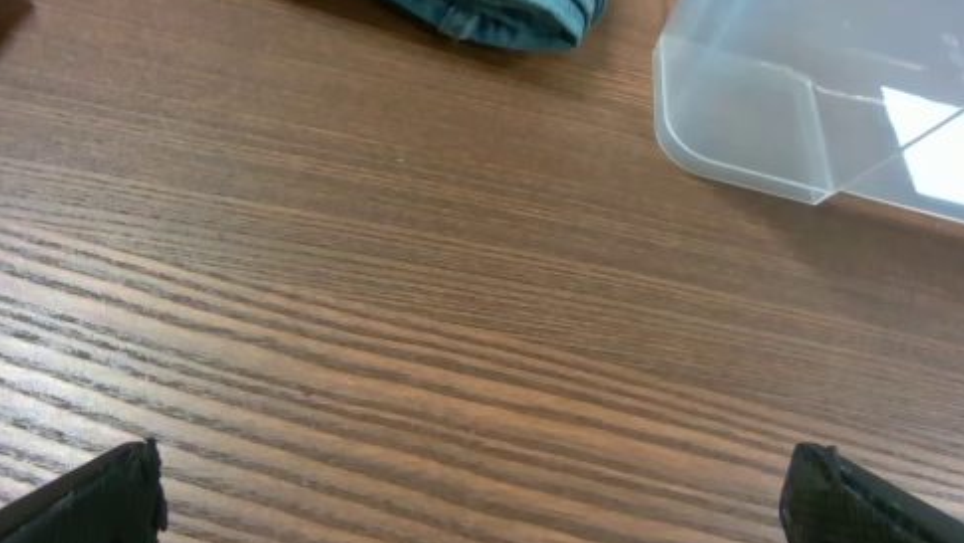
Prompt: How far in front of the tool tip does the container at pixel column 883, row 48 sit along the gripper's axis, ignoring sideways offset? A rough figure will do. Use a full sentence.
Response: Along the gripper's pointing direction, the container at pixel column 883, row 48 lies ahead of the fingertips by 13 cm.

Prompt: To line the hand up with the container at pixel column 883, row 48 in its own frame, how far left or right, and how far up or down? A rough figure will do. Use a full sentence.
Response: The alignment correction needed for the container at pixel column 883, row 48 in the end effector's frame is 13 cm right and 4 cm up.

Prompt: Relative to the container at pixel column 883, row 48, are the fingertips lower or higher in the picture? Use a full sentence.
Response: The fingertips are lower in the picture.

